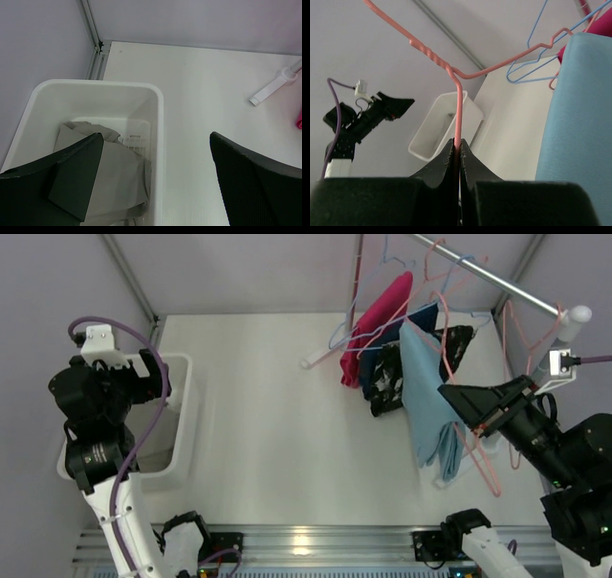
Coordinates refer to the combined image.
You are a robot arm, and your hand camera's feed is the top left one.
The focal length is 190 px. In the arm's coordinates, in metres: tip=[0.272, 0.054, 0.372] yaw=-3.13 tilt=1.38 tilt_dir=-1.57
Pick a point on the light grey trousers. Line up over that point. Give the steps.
Light grey trousers: pixel (118, 179)
Spot straight below the gripper: (152, 180)
Error right in the picture: about -0.070 m
Error up in the picture: about 0.009 m
Picture right, in the arm's axes = (cos(yaw), sin(yaw)) = (cos(-3.13), sin(-3.13)) = (-1.000, -0.012)
Picture up, in the arm's axes = (-sin(yaw), cos(yaw)) = (0.012, -1.000)
Move = error right * picture right + error up * picture up = -0.070 * (-1.000, -0.012) + 0.009 * (0.012, -1.000) = (0.070, -0.008) m
New position = tip + move = (0.272, 0.054) + (0.070, -0.008) = (0.342, 0.046) m
Distance to move = sqrt(0.070^2 + (-0.008)^2) = 0.070 m
Lined up to begin with (within 0.02 m)? 0.070 >= 0.02, so no
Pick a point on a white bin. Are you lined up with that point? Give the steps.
White bin: pixel (94, 85)
Spot straight below the gripper: (152, 180)
Error right in the picture: about -0.127 m
Error up in the picture: about 0.192 m
Picture right, in the arm's axes = (cos(yaw), sin(yaw)) = (cos(-3.13), sin(-3.13)) = (-1.000, -0.012)
Picture up, in the arm's axes = (-sin(yaw), cos(yaw)) = (0.012, -1.000)
Move = error right * picture right + error up * picture up = -0.127 * (-1.000, -0.012) + 0.192 * (0.012, -1.000) = (0.129, -0.190) m
New position = tip + move = (0.272, 0.054) + (0.129, -0.190) = (0.401, -0.136) m
Distance to move = sqrt(0.129^2 + (-0.190)^2) = 0.230 m
Lined up (within 0.02 m)? 0.230 >= 0.02, so no
